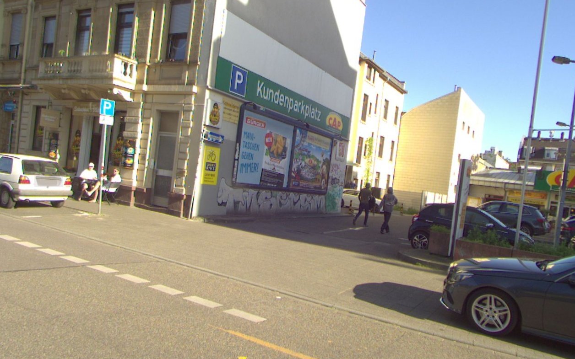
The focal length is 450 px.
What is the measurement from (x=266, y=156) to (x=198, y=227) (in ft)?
18.2

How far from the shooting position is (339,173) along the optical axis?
2389 cm

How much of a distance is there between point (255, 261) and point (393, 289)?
9.30ft

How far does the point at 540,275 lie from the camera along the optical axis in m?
5.94

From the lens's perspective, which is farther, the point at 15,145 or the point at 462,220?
the point at 15,145

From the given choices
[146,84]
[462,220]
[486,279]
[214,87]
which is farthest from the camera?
[146,84]

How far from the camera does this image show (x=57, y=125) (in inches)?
708

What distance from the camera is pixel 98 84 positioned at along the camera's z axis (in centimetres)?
1538

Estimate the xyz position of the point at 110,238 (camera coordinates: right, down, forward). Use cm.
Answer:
(-391, 127, 997)

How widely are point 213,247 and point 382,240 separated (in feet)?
23.1

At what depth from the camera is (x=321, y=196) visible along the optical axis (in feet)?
73.2

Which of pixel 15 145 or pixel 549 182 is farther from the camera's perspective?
pixel 549 182

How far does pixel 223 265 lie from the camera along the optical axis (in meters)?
8.64

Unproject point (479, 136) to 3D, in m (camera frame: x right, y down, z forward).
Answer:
(23.22, -5.04, 54.75)

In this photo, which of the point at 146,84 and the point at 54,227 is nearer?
the point at 54,227

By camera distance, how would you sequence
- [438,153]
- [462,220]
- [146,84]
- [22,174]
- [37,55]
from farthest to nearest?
[438,153], [37,55], [146,84], [22,174], [462,220]

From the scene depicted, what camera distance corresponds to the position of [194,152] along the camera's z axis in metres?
14.6

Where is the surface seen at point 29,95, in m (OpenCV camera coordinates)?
(-11.09, -3.47, 19.52)

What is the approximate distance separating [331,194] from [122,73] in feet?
38.8

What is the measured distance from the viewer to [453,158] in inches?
1764

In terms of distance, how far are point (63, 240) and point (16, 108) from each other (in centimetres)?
1382

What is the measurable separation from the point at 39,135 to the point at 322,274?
15873 mm

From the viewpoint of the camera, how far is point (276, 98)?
58.9ft
